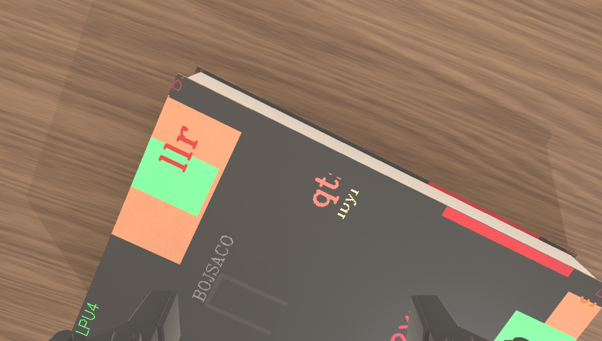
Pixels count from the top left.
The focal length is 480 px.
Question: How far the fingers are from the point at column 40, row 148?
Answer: It's 12.8 cm.

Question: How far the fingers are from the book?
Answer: It's 3.5 cm.

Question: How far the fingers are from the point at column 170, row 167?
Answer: It's 6.6 cm.

